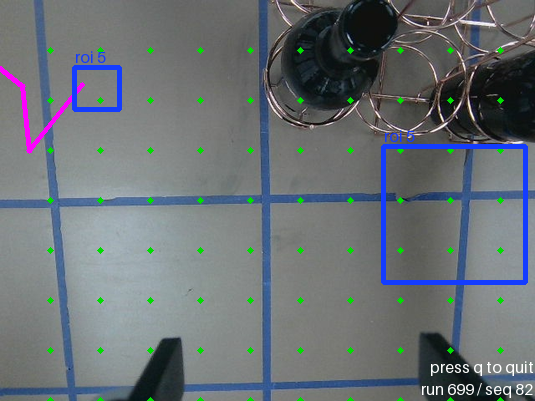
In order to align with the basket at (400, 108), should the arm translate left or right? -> right
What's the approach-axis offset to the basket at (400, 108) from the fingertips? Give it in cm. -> ~29.1 centimetres
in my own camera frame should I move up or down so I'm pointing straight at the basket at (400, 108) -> up
